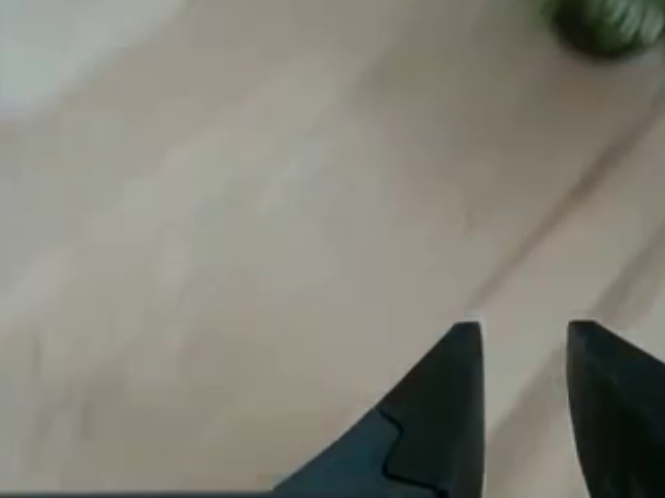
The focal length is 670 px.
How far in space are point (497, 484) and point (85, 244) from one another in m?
0.203

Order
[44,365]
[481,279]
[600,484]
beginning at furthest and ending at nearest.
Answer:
[481,279] > [44,365] > [600,484]

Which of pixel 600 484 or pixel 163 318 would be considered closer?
pixel 600 484

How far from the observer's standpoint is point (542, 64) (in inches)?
12.98

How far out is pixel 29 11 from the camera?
0.304 m

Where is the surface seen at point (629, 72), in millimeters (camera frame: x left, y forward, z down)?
(-160, 336, -96)

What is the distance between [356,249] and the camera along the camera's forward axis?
0.993 ft

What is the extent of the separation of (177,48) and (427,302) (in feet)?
0.522

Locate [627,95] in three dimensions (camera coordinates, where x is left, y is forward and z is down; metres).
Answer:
(-0.158, 0.333, -0.083)

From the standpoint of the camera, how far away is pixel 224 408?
28.6 cm

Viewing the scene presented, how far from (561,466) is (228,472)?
5.78 inches

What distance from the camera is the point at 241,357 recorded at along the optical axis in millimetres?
290

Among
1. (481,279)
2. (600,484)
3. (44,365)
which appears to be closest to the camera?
(600,484)

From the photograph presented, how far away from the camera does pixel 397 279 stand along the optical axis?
0.302 metres

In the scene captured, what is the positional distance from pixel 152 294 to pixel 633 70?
26.5 centimetres

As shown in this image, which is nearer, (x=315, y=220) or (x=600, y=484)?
(x=600, y=484)

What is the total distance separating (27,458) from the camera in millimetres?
275

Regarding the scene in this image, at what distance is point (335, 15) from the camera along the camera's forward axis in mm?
320

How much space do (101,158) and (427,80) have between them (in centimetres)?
14.9

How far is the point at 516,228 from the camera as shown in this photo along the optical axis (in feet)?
1.028

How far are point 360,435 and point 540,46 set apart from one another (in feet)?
1.014

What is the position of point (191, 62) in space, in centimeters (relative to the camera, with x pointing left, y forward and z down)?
(6.1, 30.9, -8.3)

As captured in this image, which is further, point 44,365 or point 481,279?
point 481,279
